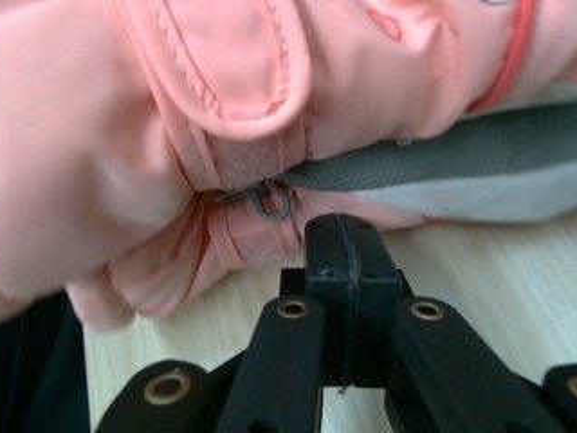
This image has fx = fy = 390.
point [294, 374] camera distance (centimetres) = 5.3
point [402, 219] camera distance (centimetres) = 9.6
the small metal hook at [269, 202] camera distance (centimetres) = 11.8
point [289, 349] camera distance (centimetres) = 5.9
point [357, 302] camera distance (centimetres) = 7.4
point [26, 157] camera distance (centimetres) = 9.1
